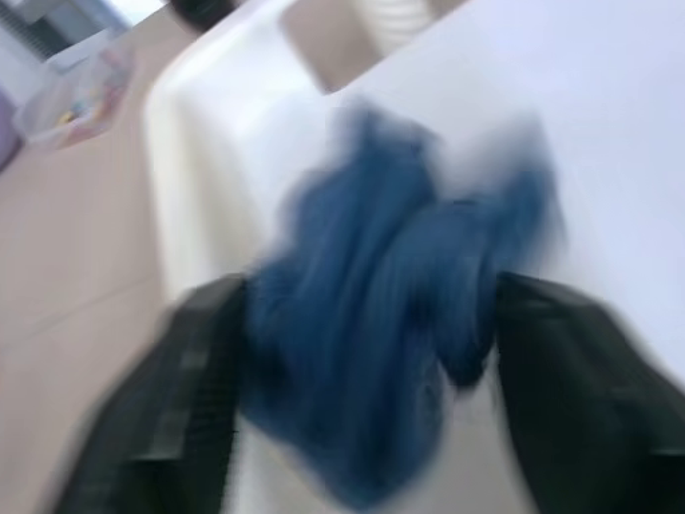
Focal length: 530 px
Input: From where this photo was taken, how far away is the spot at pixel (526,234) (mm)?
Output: 106 millimeters
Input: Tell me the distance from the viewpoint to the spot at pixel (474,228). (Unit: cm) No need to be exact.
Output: 9 centimeters
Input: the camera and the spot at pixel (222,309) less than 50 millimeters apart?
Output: no
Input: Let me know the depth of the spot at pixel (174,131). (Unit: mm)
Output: 224 millimeters
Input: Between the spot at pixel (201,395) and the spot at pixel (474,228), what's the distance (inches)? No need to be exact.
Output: 2 inches
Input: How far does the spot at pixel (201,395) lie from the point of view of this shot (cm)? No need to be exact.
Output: 7 centimeters
